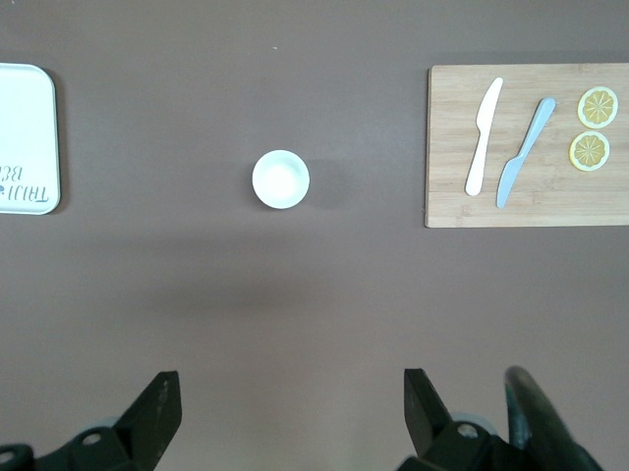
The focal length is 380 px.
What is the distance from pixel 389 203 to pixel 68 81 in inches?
20.42

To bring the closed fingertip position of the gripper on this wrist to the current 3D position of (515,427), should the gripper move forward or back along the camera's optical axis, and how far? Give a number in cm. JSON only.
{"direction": "back", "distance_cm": 6.1}

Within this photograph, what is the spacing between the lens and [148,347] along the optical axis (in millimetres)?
622

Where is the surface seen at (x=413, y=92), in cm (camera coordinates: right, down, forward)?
(14.4, -21.6, 56.6)

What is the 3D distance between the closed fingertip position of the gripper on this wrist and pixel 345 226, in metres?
0.44

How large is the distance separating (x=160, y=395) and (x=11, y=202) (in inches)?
24.84

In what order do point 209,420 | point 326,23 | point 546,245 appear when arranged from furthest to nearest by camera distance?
point 209,420 → point 546,245 → point 326,23

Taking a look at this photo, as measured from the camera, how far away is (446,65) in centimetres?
54.8

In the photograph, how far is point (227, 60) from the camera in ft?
1.84

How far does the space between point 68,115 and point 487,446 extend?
0.68m

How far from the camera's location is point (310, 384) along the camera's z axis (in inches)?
24.85

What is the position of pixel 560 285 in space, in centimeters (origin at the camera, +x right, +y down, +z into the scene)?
(39.2, 7.7, 60.6)

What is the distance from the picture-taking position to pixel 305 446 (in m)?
0.65

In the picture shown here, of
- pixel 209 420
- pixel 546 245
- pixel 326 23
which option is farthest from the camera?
pixel 209 420

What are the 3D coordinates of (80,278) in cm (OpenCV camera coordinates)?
(-38.1, 6.6, 60.7)

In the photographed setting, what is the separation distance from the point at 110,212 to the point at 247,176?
0.22 m

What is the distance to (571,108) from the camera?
0.55 metres

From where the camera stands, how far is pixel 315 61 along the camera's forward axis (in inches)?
22.08

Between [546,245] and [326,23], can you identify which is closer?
[326,23]

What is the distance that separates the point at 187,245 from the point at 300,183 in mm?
218

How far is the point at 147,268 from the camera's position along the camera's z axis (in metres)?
0.60

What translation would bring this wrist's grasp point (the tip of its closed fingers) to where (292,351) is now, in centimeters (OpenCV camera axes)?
(-2.9, 12.9, 45.9)

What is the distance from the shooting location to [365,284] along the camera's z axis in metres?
0.61

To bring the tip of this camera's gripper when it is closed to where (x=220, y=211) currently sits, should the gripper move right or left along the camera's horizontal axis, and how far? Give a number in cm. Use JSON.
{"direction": "left", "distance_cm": 13.9}

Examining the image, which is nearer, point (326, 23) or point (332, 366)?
point (326, 23)

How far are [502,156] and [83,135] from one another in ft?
2.08
